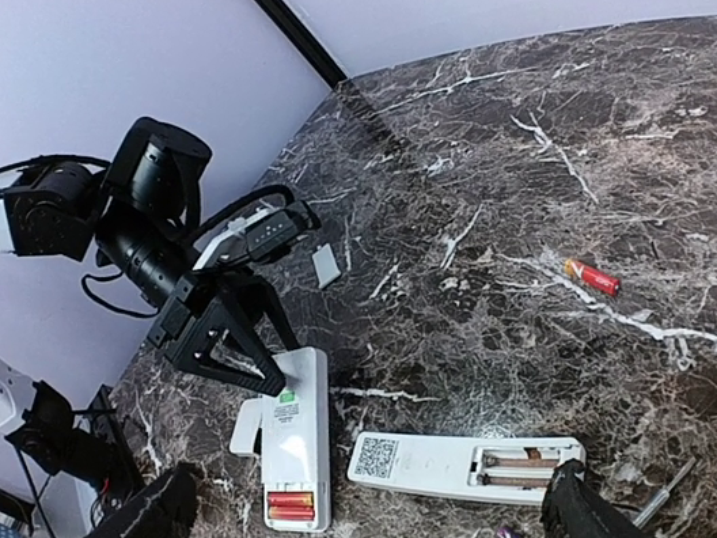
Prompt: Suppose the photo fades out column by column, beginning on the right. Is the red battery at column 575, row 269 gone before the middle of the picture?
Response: yes

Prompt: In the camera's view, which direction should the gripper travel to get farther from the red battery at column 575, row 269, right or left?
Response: left

